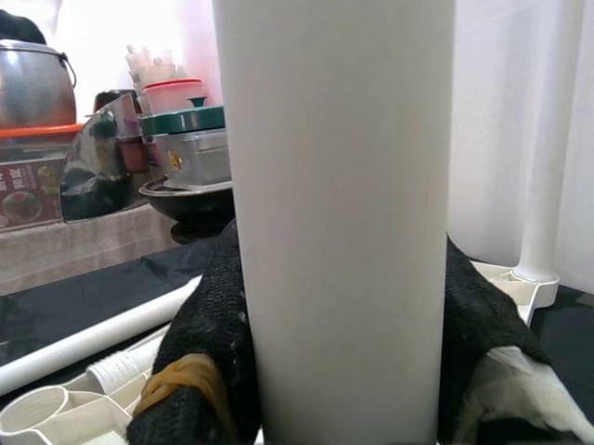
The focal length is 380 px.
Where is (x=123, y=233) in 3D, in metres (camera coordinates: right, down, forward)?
(-0.517, 0.038, 1.096)

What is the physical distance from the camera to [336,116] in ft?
0.187

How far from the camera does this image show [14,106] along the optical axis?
0.969 metres

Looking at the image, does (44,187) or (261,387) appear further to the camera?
(44,187)

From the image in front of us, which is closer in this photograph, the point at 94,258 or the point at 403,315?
the point at 403,315

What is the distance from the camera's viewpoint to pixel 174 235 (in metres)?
0.927

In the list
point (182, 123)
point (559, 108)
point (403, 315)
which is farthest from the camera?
point (182, 123)

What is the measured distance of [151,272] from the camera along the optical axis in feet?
2.191

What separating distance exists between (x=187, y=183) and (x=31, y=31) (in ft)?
2.111

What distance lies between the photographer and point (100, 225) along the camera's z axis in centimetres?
106.3

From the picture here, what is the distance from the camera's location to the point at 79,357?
1.382ft

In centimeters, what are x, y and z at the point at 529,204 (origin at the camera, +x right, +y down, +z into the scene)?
(28.3, -2.0, 46.1)

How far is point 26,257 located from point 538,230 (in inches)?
45.26

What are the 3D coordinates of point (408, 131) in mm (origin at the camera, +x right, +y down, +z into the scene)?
(17, -14, 59)

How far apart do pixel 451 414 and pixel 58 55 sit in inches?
51.63

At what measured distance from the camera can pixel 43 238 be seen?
998 millimetres

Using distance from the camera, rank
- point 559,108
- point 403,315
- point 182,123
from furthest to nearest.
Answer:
point 182,123, point 559,108, point 403,315

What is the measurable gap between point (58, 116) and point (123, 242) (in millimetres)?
393

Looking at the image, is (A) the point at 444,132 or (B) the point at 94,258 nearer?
(A) the point at 444,132

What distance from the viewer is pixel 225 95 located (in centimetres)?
6.1

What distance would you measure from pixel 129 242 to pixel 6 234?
0.296 m

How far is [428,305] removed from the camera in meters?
0.057

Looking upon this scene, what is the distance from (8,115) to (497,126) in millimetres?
1145
